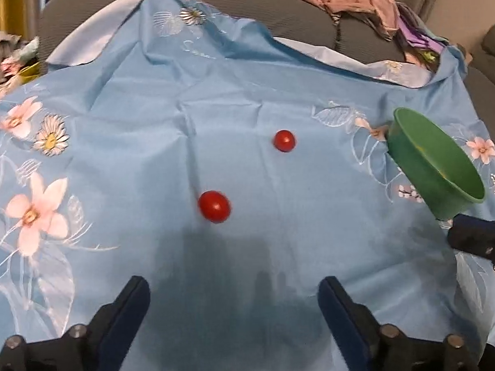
**Could you check if the stray red tomato at (212, 202) is to the left or right of the cloth at (121, 97) in this image?**
Right

**Is the stray red tomato at (212, 202) narrow enough for gripper fingers that max out at 7 cm?**
Yes

**To get to the stray red tomato at (212, 202), does the cloth at (121, 97) need to travel up or down in the frame?**
Down

